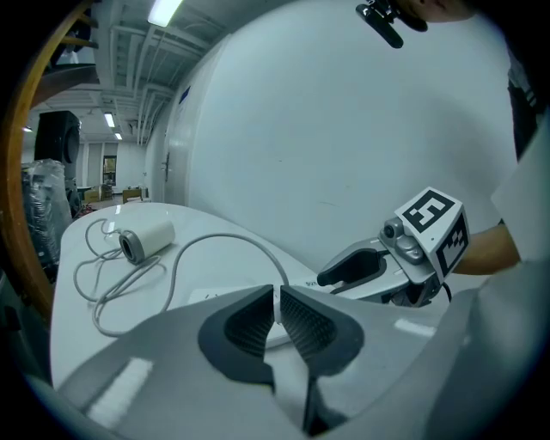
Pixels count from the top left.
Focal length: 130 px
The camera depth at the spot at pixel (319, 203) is 311 millimeters.
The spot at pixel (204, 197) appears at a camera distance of 628 millimeters.
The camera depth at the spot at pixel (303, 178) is 324 millimeters.
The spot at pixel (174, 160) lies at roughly 952 millimeters from the camera.
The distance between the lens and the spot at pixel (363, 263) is 171 millimeters.
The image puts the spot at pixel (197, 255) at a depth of 269 millimeters.
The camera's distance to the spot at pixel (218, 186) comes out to 543 millimeters.
